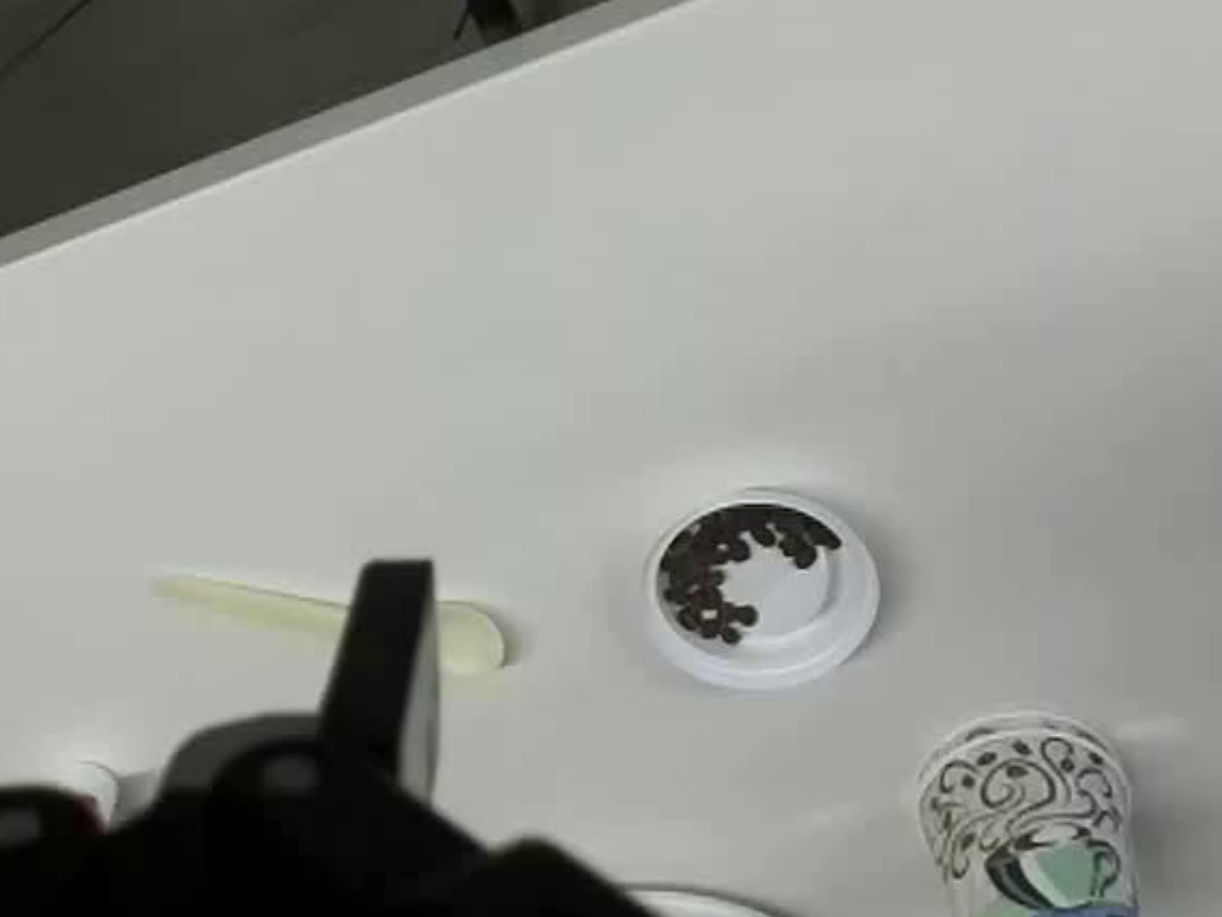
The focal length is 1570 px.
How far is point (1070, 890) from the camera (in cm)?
58.2
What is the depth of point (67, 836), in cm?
10.8
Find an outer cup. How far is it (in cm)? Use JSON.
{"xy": [1019, 776], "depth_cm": 63.1}
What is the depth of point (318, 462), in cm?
61.6
